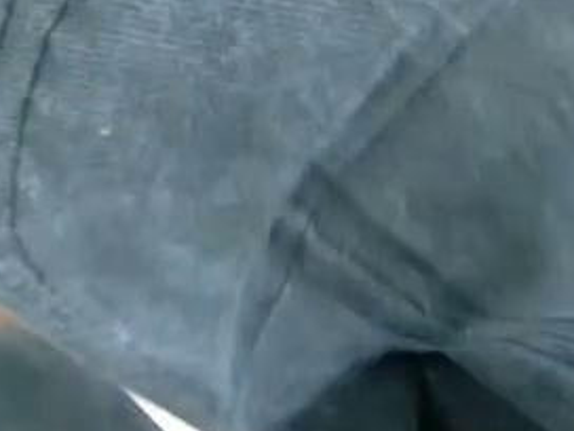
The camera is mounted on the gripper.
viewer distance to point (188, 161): 10 centimetres
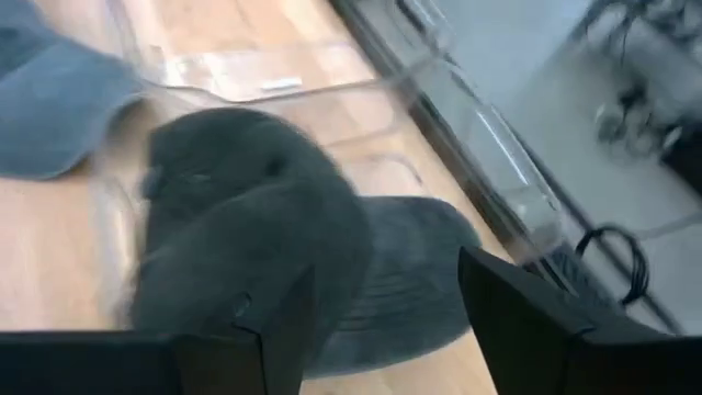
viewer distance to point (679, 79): 206 centimetres
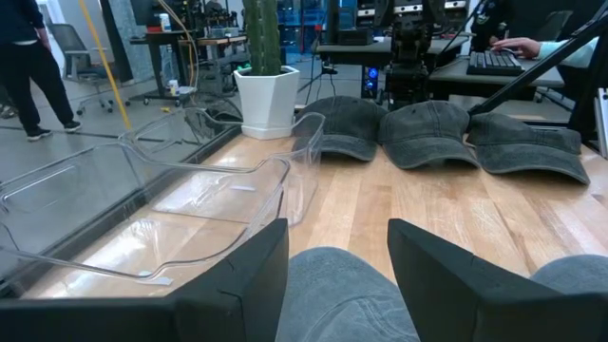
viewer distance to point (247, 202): 46 centimetres
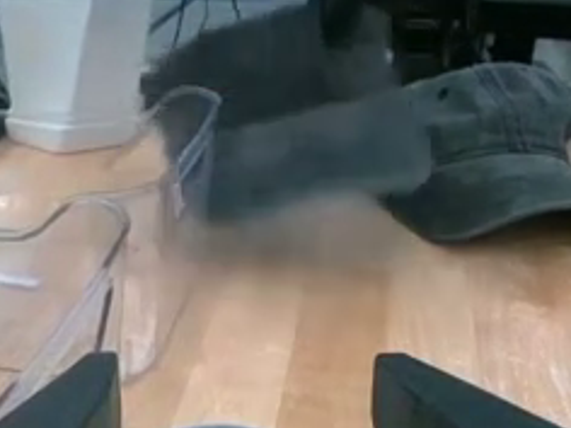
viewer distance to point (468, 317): 46 centimetres
